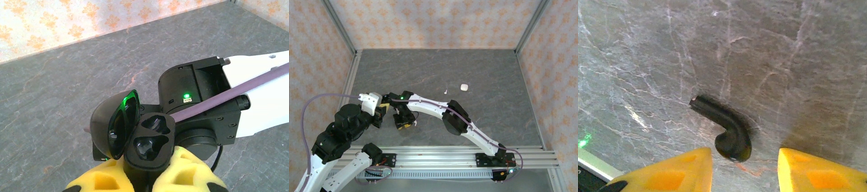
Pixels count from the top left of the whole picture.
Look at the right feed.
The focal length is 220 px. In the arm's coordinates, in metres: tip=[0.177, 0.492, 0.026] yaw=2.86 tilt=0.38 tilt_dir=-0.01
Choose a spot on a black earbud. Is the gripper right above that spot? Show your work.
Black earbud: pixel (727, 131)
Where the gripper would land: (745, 156)
Offset right in the picture: about -0.008 m
Offset up in the picture: about 0.014 m
Picture right, in the arm's axes = (cos(yaw), sin(yaw)) = (cos(2.86), sin(2.86)) = (-0.961, 0.278)
Picture up, in the arm's axes = (-sin(yaw), cos(yaw)) = (-0.278, -0.961)
Move = offset right * picture right + offset up * picture up = -0.008 * (-0.961, 0.278) + 0.014 * (-0.278, -0.961) = (0.004, -0.016) m
Target = tip + move = (0.177, 0.492) + (0.004, -0.016) = (0.181, 0.476) m
Distance to move = sqrt(0.004^2 + (-0.016)^2) = 0.016 m
Lined up (within 0.02 m)? 0.016 < 0.02, so yes
